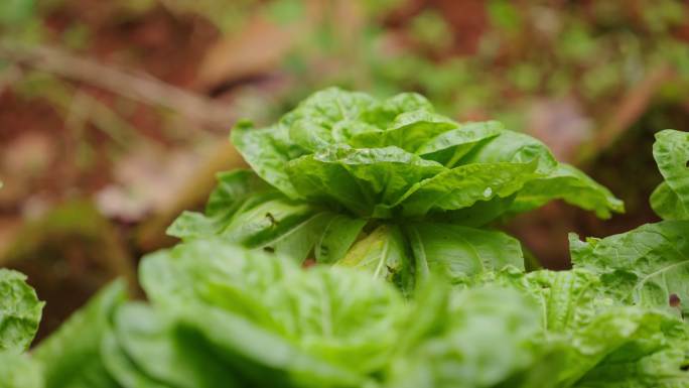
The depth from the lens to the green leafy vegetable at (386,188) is 675 millimeters.
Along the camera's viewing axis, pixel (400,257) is 677 millimeters out.
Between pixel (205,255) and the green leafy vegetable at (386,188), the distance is 166 millimeters.
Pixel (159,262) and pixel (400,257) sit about 184 millimeters from each other.
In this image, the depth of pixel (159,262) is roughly 537 millimeters.
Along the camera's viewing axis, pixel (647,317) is 579 millimeters out.
